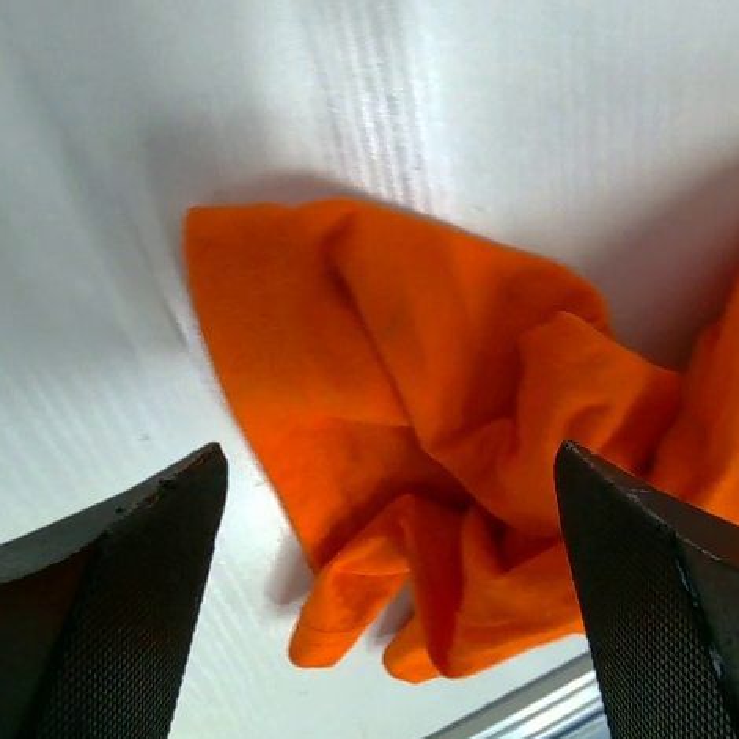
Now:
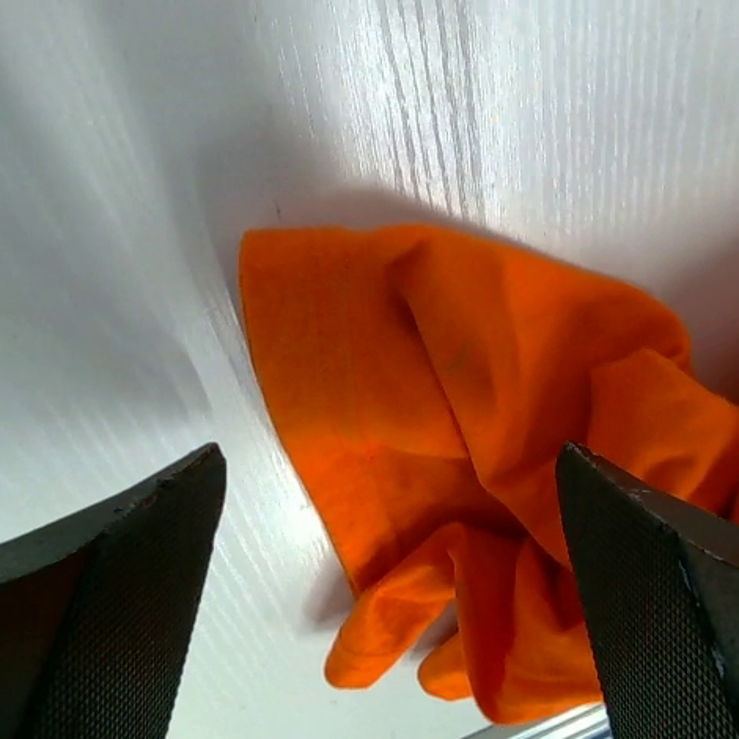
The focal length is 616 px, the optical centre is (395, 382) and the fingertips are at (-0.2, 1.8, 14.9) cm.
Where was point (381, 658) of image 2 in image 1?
[342, 633]
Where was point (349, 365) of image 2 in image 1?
[292, 334]
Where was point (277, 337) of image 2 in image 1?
[222, 304]
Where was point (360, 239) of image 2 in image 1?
[293, 214]
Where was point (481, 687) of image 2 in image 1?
[435, 648]
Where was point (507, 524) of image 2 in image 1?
[452, 490]
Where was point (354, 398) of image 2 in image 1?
[299, 368]
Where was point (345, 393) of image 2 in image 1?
[290, 364]
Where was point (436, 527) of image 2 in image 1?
[388, 500]
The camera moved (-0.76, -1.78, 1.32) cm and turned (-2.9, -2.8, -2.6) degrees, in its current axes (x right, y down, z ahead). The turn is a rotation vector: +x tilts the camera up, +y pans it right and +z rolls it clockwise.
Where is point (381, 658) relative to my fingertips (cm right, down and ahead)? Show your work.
Same point in image 1: (342, 633)
Lens distortion: small
Without the rotation = (342, 633) rotated by (2.9, 2.8, 2.6) degrees = (363, 595)
Parallax in y = 595 - 658 = -63 px
Pixels from centre = 595 - 382 = 213 px
Depth = (focal length × move down - pixels from centre × move ahead) / parallax = (616 × (-1.78) - 213 × 1.32) / (-63) = (-1096.48 - 281.16) / (-63) = -1377.64 / (-63) = 21.9 cm
Right of the camera = (x - centre x) × depth / focal length = (381 - 395) × 21.9 / 616 = -0.5 cm
Down from the camera = (y - centre y) × depth / focal length = (658 - 382) × 21.9 / 616 = 9.8 cm
Offset = (right, down, depth) - fingertips = (-0.5, 9.8, 21.9) - (-0.2, 1.8, 14.9) = (-0.3, 8.0, 7.0) cm
If I closed now, would that point be between the fingertips? no
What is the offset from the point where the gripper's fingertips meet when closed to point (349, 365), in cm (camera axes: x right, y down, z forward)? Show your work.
Same point in image 1: (292, 334)
Lens distortion: small
Without the rotation = (292, 334) rotated by (2.9, 2.8, 2.6) degrees = (325, 299)
Parallax in y = 299 - 365 = -66 px
Pixels from centre = 299 - 382 = -83 px
Depth = (focal length × move down - pixels from centre × move ahead) / parallax = (616 × (-1.78) - (-83) × 1.32) / (-66) = (-1096.48 - (-109.56)) / (-66) = -986.92 / (-66) = 15.0 cm
Right of the camera = (x - centre x) × depth / focal length = (349 - 395) × 15.0 / 616 = -1.1 cm
Down from the camera = (y - centre y) × depth / focal length = (365 - 382) × 15.0 / 616 = -0.4 cm
Offset = (right, down, depth) - fingertips = (-1.1, -0.4, 15.0) - (-0.2, 1.8, 14.9) = (-0.9, -2.2, 0.1) cm
If I closed now, would that point be between the fingertips? no
